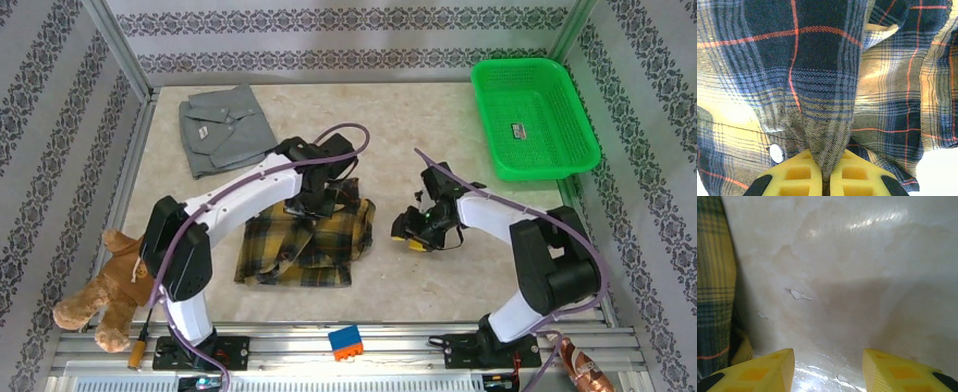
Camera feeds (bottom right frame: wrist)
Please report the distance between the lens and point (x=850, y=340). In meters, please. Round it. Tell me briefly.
The camera is 0.10m from point (x=850, y=340).
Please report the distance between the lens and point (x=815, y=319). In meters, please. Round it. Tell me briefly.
The camera is 0.10m from point (x=815, y=319).
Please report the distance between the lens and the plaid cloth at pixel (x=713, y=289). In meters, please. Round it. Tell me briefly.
The camera is 0.11m from the plaid cloth at pixel (x=713, y=289).
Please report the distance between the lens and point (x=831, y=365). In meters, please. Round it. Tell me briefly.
The camera is 0.12m from point (x=831, y=365).
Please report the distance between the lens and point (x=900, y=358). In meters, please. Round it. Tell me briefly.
The camera is 0.08m from point (x=900, y=358).
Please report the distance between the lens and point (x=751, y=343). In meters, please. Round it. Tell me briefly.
The camera is 0.17m from point (x=751, y=343).
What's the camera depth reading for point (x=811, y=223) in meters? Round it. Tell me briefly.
The depth is 0.07m.
